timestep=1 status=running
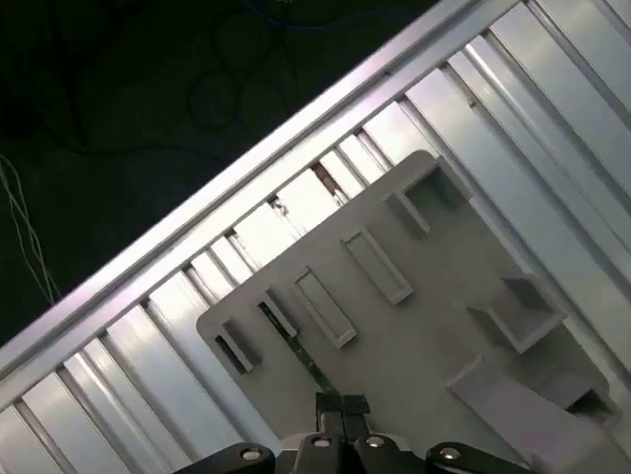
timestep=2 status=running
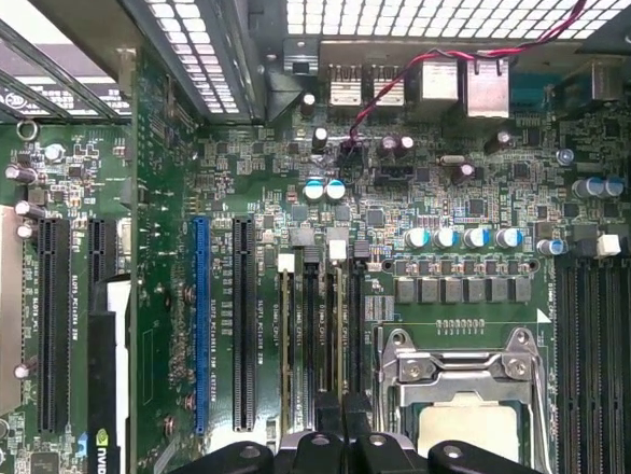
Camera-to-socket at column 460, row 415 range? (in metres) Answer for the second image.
0.180
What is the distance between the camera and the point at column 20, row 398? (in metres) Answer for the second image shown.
0.178
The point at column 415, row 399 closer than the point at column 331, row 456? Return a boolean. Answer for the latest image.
false
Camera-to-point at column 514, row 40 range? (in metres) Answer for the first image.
0.315
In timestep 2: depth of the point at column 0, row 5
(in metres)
0.106
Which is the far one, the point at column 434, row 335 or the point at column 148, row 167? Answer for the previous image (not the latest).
point at column 148, row 167
